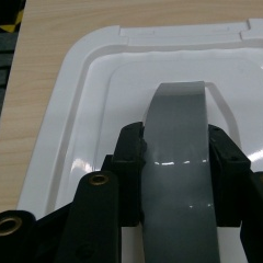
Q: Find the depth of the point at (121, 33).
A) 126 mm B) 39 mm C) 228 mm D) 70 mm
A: C
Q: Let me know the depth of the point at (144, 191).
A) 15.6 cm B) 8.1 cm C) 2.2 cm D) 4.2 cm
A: B
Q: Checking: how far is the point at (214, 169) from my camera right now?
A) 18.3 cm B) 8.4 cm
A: B
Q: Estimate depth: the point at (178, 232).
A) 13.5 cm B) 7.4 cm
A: B
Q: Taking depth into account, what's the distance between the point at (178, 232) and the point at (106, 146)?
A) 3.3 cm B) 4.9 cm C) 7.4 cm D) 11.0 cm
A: D
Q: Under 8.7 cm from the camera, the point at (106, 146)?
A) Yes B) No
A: B
